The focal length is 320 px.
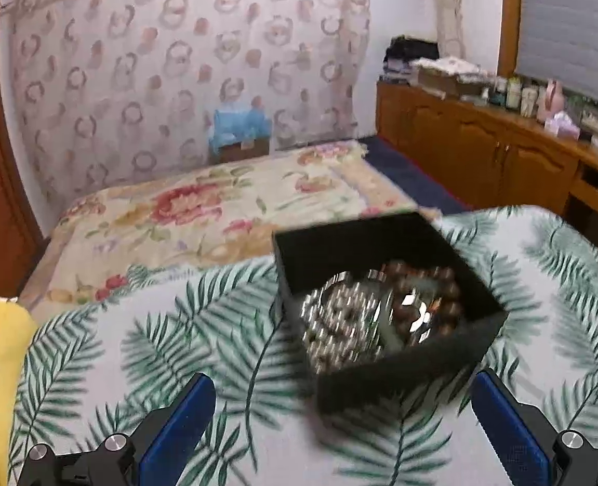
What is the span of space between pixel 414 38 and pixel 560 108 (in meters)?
1.131

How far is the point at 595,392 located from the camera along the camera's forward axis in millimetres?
148

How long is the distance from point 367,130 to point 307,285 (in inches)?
86.89

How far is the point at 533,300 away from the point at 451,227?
12.6 cm

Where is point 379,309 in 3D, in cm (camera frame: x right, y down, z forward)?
(5.3, 4.4, 20.5)

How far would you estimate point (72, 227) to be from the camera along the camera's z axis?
972mm

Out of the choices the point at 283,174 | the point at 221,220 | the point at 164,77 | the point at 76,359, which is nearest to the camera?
the point at 76,359

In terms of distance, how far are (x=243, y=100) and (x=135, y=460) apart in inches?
82.48

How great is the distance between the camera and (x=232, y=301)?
0.266 meters

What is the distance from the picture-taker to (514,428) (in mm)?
64

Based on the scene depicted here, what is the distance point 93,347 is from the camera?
23.2cm

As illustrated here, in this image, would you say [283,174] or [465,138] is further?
[465,138]

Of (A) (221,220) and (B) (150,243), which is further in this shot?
(A) (221,220)

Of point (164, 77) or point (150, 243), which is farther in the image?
point (164, 77)

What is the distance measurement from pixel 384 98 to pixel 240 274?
214.2cm

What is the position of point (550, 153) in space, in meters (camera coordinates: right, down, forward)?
(1.005, -0.417, 0.980)

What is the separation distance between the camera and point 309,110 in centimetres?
201.3

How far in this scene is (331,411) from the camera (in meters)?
0.178

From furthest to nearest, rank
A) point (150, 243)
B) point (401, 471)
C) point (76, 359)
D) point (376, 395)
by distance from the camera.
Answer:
1. point (150, 243)
2. point (76, 359)
3. point (376, 395)
4. point (401, 471)

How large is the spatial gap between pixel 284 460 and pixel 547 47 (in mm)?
2088

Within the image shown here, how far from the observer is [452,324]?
201 mm

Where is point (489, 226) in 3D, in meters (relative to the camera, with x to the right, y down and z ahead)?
(0.227, -0.025, 0.336)

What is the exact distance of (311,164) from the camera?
1269mm
